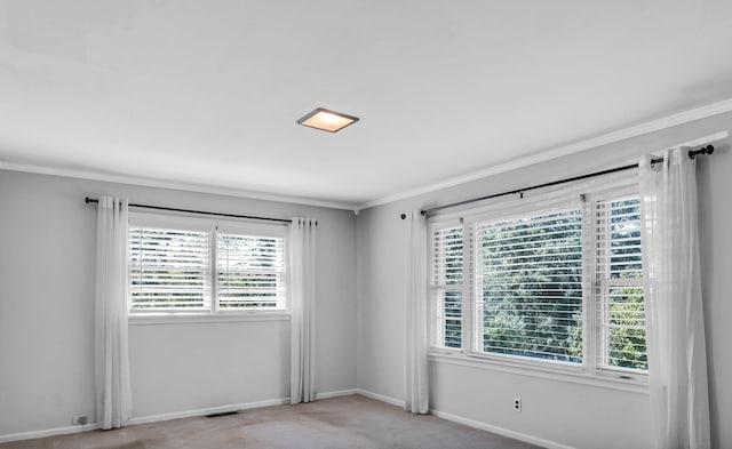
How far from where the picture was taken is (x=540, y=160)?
4.73 m

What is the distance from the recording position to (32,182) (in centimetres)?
514

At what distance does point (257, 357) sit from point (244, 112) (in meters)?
3.49

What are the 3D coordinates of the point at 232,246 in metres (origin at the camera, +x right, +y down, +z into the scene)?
(-1.51, 0.25, 6.27)

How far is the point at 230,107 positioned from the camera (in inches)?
139

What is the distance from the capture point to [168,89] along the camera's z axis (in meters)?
3.20

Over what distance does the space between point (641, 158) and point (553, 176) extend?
895 mm

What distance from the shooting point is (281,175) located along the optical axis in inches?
217

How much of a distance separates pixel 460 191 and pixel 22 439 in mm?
4621

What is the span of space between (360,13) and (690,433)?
3128 millimetres

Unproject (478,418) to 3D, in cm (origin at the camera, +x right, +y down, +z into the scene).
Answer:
(106, 183, 520)

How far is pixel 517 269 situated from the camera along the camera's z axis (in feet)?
16.3

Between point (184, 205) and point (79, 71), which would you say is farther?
point (184, 205)

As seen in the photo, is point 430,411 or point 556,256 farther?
point 430,411

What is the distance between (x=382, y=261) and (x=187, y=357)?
8.12 feet

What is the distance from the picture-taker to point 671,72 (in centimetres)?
302

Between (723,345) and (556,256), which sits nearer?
(723,345)

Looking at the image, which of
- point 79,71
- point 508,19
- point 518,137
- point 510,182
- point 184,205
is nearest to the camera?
point 508,19

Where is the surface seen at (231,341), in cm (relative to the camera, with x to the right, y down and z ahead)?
(-148, 129, 610)

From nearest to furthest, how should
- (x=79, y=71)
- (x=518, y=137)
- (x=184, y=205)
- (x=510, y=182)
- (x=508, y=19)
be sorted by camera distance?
(x=508, y=19) < (x=79, y=71) < (x=518, y=137) < (x=510, y=182) < (x=184, y=205)

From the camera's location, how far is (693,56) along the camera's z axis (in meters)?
2.81

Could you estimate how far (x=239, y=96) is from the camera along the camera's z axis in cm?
333

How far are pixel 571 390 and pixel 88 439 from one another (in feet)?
13.5
